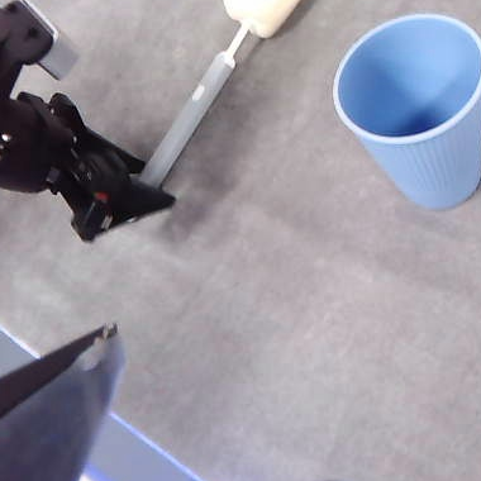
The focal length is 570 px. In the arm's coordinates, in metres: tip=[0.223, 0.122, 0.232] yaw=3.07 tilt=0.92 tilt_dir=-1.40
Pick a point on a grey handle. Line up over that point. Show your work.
Grey handle: at (222, 66)
Going straight down, the gripper lands at: (438, 464)
Gap right in the image ≈ -0.149 m
Gap up in the image ≈ 0.312 m
Image right, in the arm's axes = (cos(yaw), sin(yaw)) = (cos(3.07), sin(3.07)) = (-0.997, 0.072)
Image up, in the arm's axes = (-sin(yaw), cos(yaw)) = (-0.072, -0.997)
Move = gap right * image right + gap up * image up = -0.149 * (-0.997, 0.072) + 0.312 * (-0.072, -0.997) = (0.126, -0.322) m
New position = tip + move = (0.223, 0.122) + (0.126, -0.322) = (0.349, -0.200) m
Length of the move = sqrt(0.126^2 + (-0.322)^2) = 0.346 m
Already lined up (within 0.02 m)? 0.346 >= 0.02, so no
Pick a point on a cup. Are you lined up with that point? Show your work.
Cup: at (410, 80)
Going straight down, the gripper lands at: (438, 464)
Gap right in the image ≈ 0.012 m, after correcting for the viewing angle (in raw pixels, the point is left of the landing spot)
Gap up in the image ≈ 0.203 m
Image right, in the arm's axes = (cos(yaw), sin(yaw)) = (cos(3.07), sin(3.07)) = (-0.997, 0.072)
Image up, in the arm's axes = (-sin(yaw), cos(yaw)) = (-0.072, -0.997)
Move = gap right * image right + gap up * image up = 0.012 * (-0.997, 0.072) + 0.203 * (-0.072, -0.997) = (-0.027, -0.202) m
New position = tip + move = (0.223, 0.122) + (-0.027, -0.202) = (0.196, -0.080) m
Length of the move = sqrt((-0.027)^2 + (-0.202)^2) = 0.204 m
Lined up (within 0.02 m)? 0.204 >= 0.02, so no
